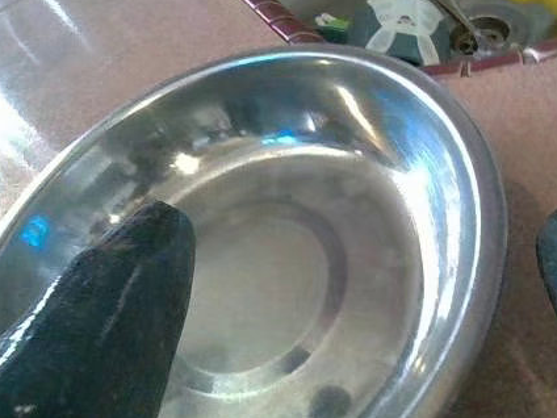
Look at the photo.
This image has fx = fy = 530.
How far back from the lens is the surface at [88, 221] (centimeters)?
18.0
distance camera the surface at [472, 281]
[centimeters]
10.1
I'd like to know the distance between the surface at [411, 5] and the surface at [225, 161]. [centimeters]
23.4
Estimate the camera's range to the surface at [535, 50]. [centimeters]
16.5
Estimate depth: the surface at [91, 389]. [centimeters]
6.3
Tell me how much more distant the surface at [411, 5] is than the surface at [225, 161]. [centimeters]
16.7
